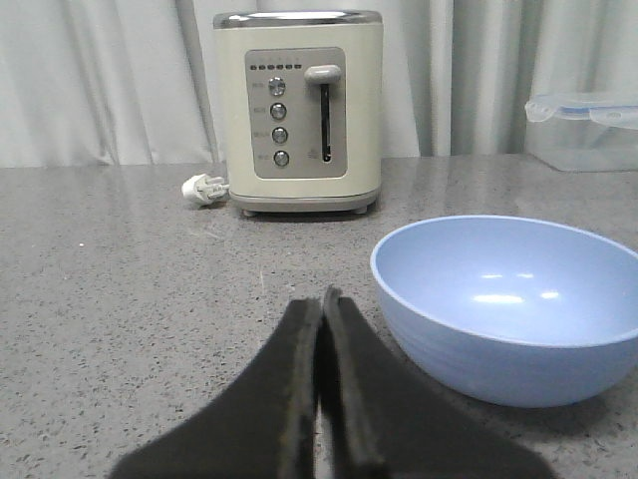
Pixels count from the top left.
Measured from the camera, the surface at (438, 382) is 0.253 m away.
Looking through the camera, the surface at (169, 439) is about 0.063 m away.
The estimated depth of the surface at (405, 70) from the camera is 0.651 m.
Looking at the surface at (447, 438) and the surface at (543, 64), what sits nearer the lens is the surface at (447, 438).
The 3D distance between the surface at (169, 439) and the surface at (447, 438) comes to 0.035 m.
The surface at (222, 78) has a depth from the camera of 0.423 m.
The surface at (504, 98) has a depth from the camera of 0.682 m.
